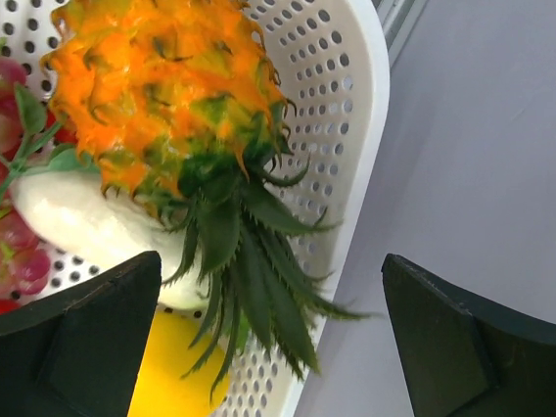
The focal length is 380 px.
1. Check whether the distance from the camera to the point at <56, 266> exceeds 0.1 m. Yes or no?
yes
2. How much is the distance from the point at <56, 266> to the point at <135, 283>? Round it.
0.15 m
3. Give me the range from the camera to the point at <226, 55>. Round it.
0.15 m
4. Which one's further back, the point at <390, 169> or the point at <159, 282>?
the point at <390, 169>
